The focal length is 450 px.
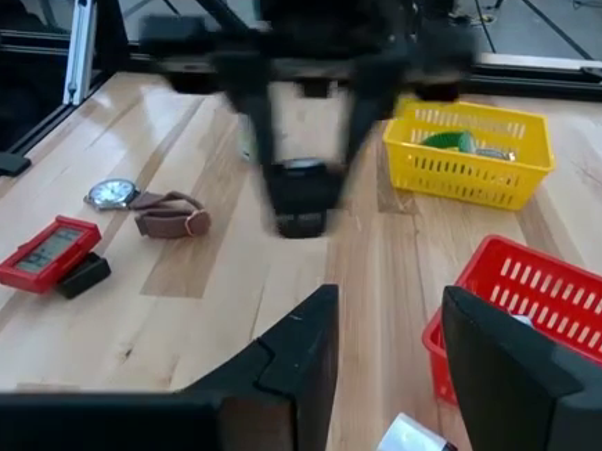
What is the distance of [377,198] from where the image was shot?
42.9 cm

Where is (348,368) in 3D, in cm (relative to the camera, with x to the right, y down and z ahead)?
(3.1, 9.3, 28.9)

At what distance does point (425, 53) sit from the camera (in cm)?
22.8

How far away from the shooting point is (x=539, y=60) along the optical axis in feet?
2.240

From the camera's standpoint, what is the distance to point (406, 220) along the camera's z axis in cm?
40.3

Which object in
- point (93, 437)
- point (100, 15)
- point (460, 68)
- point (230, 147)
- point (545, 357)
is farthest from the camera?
point (100, 15)

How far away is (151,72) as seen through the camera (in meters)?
0.660

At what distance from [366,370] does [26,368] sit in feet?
0.698

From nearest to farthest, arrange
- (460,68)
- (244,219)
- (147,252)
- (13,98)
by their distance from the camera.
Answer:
1. (460,68)
2. (147,252)
3. (244,219)
4. (13,98)

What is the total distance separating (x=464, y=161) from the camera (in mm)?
385

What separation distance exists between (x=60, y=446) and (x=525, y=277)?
30.9 cm

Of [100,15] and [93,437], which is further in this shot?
[100,15]

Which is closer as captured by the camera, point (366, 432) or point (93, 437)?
point (93, 437)

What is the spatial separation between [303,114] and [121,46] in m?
0.288

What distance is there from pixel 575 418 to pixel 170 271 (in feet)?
1.102

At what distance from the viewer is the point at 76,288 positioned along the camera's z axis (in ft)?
1.110

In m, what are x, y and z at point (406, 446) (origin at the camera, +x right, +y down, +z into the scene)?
(0.053, 0.111, 0.220)

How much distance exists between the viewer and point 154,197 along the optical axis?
1.394ft

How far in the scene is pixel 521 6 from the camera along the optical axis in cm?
407.7

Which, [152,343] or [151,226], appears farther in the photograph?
[151,226]

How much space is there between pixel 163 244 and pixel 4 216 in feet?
0.483

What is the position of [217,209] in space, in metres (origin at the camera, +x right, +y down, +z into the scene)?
(-0.074, -0.014, 0.418)

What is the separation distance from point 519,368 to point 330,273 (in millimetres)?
293
